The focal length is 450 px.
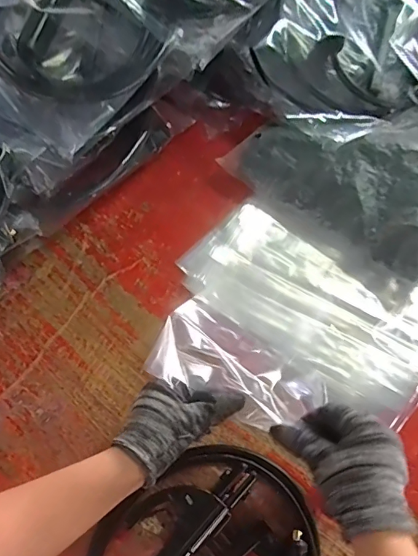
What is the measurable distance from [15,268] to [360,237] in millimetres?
406

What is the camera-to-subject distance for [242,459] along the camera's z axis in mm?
444

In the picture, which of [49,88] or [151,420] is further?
[49,88]

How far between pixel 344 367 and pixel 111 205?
1.135 ft

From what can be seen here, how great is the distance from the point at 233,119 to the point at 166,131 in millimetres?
106

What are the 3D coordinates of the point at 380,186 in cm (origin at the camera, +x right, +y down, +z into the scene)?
(19.0, -9.4, 55.7)

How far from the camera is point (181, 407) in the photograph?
0.380 meters

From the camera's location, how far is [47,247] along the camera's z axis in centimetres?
56.4

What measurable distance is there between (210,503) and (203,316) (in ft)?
0.602

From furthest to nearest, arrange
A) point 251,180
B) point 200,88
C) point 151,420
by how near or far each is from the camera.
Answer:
point 200,88
point 251,180
point 151,420

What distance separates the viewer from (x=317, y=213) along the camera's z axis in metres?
0.567

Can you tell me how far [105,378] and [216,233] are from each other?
0.225 metres

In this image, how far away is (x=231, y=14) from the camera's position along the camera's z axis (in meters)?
0.579

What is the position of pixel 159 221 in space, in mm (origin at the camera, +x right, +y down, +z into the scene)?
(-64, -64, 596)

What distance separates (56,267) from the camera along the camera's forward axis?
55.3 centimetres

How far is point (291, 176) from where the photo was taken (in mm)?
579

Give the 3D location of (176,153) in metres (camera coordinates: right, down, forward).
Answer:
(-0.046, -0.154, 0.638)

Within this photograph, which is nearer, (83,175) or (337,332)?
(337,332)

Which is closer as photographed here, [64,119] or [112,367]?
[112,367]

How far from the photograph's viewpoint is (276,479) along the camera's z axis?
43.3cm

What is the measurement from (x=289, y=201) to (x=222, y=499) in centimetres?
35.3

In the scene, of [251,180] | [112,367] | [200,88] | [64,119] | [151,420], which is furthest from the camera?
[200,88]

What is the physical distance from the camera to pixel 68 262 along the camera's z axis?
21.97 inches
